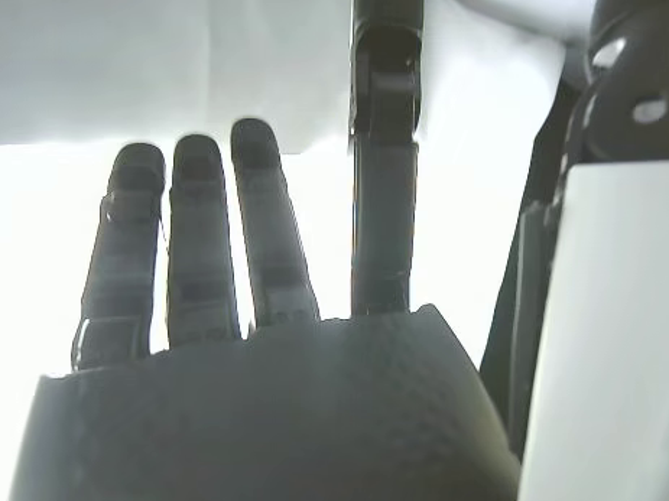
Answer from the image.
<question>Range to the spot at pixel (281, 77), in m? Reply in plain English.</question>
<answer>The z-distance from the camera to the spot at pixel (281, 77) is 0.283 m.</answer>
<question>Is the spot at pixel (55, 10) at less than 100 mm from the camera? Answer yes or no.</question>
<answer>No.</answer>
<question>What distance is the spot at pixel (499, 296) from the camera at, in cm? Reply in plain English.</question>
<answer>The camera is separated from the spot at pixel (499, 296) by 48.4 cm.</answer>
